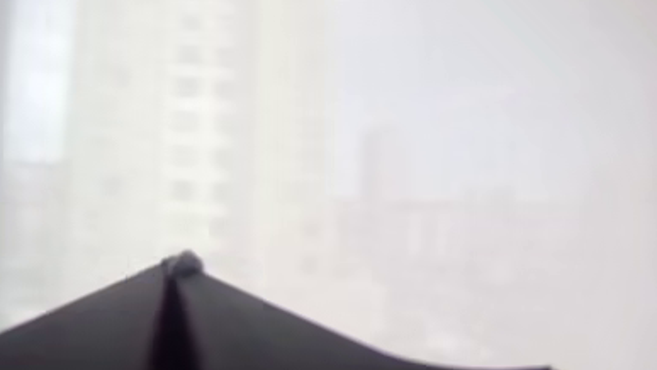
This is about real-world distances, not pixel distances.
Operator: How much distance lies between point (x=235, y=41) and point (x=82, y=56), point to point? Reply in plain English.
Robot: The estimated distance from point (x=82, y=56) to point (x=235, y=41) is 15.4 cm.
Operator: Which has the larger distance to the camera, point (x=634, y=213) or point (x=274, y=68)? Reply in plain English.
Robot: As for point (x=634, y=213) and point (x=274, y=68), the farther away is point (x=634, y=213).
Operator: Estimate how far from the lens point (x=527, y=55) is. Reply in plain English.
Robot: Point (x=527, y=55) sits 72.1 cm from the camera.
